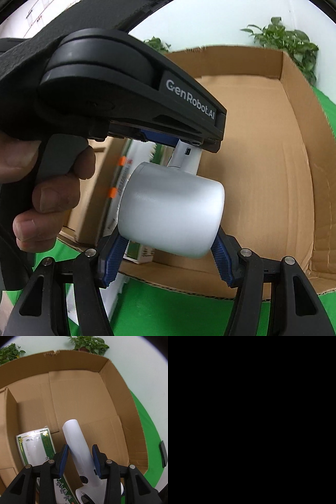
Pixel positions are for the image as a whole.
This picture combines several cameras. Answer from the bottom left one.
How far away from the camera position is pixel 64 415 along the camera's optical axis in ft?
0.523

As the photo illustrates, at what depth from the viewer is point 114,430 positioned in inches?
7.50

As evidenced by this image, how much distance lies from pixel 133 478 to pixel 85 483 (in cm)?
6.9

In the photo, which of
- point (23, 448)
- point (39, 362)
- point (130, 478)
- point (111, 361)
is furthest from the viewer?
point (111, 361)

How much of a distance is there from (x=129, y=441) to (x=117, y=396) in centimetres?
12.5

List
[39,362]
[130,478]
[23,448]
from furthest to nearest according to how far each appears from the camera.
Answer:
[39,362] > [23,448] > [130,478]

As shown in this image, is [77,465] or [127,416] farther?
[127,416]

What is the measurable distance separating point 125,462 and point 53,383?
0.941ft

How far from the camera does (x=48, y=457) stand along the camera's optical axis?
98 millimetres

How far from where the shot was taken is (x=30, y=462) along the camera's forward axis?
3.37 inches

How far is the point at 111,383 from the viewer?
0.672ft

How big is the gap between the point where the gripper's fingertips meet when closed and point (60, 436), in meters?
0.043

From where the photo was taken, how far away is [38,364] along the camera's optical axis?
13.1 cm

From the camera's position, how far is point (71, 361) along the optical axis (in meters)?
0.166

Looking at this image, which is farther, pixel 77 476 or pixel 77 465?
pixel 77 476

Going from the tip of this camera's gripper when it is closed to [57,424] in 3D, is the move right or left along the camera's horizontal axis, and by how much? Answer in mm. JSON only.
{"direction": "left", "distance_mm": 45}

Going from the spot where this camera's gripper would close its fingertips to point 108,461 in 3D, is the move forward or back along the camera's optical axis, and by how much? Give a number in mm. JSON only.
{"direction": "back", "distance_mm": 54}

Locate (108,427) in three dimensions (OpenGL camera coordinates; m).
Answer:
(0.059, -0.018, -0.187)

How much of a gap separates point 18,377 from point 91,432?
9.16 inches

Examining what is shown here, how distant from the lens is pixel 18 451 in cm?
8.6

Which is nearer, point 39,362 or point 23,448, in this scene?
point 23,448

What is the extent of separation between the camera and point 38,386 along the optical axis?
0.155 meters

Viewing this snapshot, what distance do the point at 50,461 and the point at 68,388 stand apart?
6.33 inches

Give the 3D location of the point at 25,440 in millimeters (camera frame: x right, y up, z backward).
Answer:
(-87, -29, -93)

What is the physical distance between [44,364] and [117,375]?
0.189 m

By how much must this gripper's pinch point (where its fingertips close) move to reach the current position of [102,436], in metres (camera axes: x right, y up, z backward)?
(0.050, 0.005, -0.048)

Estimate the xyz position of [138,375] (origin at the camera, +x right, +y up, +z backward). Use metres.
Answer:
(0.389, 0.320, -0.395)
